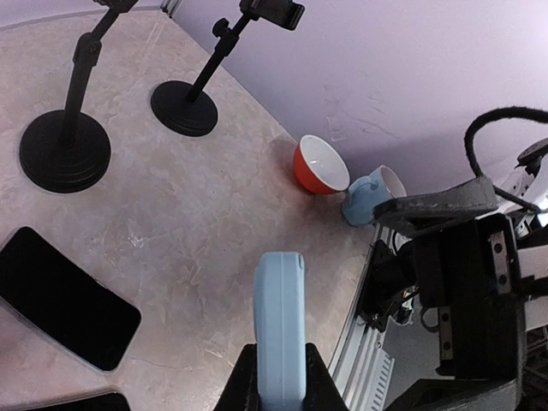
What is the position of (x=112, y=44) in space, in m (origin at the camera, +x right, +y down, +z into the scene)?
(-0.280, -0.277, 0.418)

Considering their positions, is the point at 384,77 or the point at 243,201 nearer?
the point at 243,201

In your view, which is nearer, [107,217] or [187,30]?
[107,217]

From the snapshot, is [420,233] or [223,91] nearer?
[420,233]

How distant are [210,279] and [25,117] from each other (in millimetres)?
301

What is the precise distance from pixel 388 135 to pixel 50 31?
2.219 feet

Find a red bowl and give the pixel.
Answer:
(320, 164)

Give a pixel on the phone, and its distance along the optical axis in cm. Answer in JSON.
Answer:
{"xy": [277, 317], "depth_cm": 7.1}

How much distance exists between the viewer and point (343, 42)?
1.773ft

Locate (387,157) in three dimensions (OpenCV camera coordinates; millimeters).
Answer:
(244, -106, 623)

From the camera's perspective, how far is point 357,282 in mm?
491

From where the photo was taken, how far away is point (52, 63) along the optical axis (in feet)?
1.058

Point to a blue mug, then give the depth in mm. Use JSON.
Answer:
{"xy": [370, 195], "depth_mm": 508}

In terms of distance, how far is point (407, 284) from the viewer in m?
0.471

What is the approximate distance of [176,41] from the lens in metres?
0.540

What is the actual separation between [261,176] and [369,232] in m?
0.265

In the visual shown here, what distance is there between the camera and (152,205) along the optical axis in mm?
330

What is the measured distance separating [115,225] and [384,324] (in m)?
0.433

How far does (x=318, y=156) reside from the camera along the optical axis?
0.547m

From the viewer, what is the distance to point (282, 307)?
7.3 cm
